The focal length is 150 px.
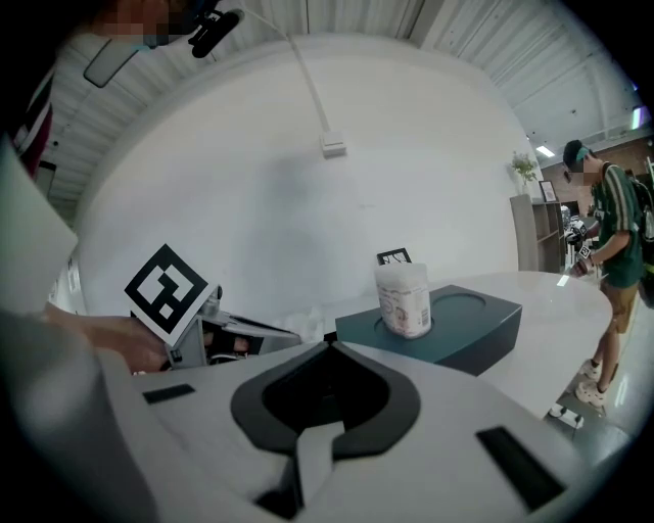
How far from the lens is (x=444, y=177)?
51.6cm

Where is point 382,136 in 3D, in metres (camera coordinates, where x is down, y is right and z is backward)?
(-0.518, 0.218, -0.501)

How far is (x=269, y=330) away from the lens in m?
0.16

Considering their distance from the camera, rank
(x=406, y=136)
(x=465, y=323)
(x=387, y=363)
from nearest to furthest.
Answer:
(x=387, y=363) < (x=465, y=323) < (x=406, y=136)

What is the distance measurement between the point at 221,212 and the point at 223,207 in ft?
0.07

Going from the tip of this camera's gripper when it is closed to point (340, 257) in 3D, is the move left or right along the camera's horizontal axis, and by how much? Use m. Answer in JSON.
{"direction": "right", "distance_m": 0.049}

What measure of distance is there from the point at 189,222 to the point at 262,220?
353 millimetres

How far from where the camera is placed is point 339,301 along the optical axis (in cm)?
53.5

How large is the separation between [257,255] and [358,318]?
17.27 inches

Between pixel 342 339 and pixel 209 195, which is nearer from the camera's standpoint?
pixel 342 339

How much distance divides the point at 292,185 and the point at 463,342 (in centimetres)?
60.0

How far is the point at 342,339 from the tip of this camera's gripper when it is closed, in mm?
100

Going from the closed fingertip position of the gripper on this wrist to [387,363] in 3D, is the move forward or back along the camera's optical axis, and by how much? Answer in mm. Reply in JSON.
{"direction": "back", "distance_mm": 35}

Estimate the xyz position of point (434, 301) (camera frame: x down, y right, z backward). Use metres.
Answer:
(0.060, 0.170, -0.216)

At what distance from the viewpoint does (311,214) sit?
523 mm

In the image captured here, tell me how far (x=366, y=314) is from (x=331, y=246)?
323mm

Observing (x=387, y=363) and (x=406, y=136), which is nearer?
(x=387, y=363)

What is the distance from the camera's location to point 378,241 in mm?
535

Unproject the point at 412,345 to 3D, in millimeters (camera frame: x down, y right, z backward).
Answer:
(87, 90, -143)

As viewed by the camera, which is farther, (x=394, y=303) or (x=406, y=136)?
(x=406, y=136)

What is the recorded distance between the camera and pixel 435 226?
1.746 ft

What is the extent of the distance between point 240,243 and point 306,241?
0.813ft

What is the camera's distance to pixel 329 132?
46.1 cm

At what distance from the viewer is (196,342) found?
0.304ft

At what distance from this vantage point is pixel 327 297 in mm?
549

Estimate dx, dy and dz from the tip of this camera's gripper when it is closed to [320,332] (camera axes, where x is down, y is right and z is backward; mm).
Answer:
(38, -4, -90)

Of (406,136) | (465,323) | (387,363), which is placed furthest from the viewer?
(406,136)
